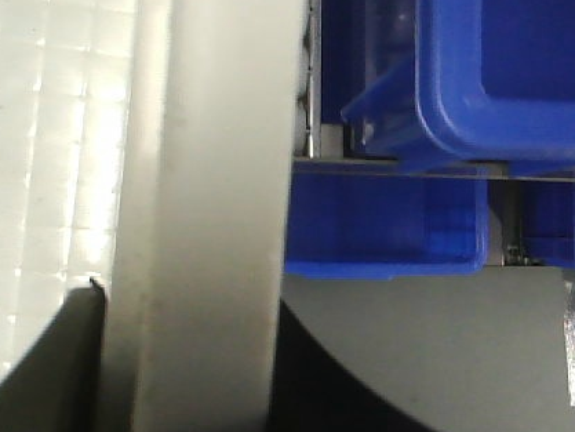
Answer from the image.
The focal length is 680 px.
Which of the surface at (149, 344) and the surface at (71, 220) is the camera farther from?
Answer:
surface at (71, 220)
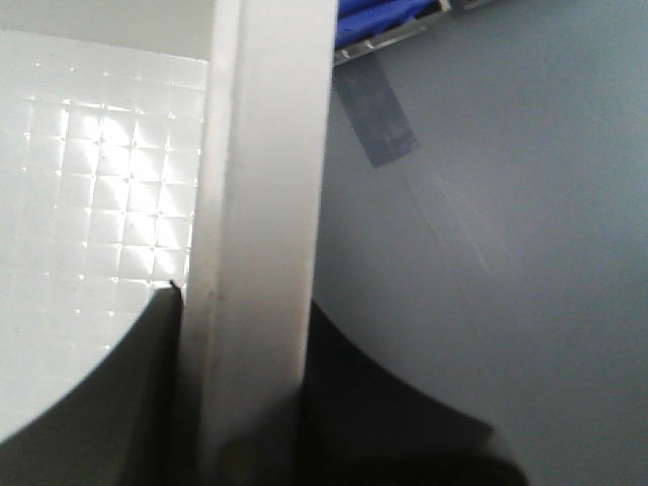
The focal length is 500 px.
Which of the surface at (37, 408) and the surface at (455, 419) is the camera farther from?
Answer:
surface at (37, 408)
